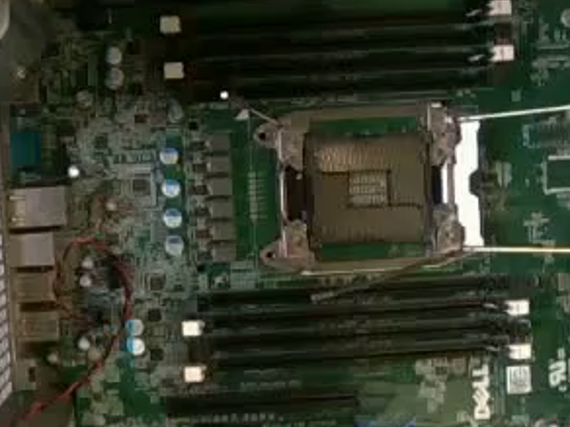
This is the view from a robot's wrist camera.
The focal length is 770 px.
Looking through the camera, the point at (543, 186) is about 15.1 inches away.
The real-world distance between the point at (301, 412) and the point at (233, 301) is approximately 2.5 inches.
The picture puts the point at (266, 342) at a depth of 14.2 inches.
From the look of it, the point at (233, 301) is 14.0 inches from the camera.
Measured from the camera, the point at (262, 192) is 14.2 inches away.
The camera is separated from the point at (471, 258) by 14.9 inches.
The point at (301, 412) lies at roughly 14.4 inches from the camera.
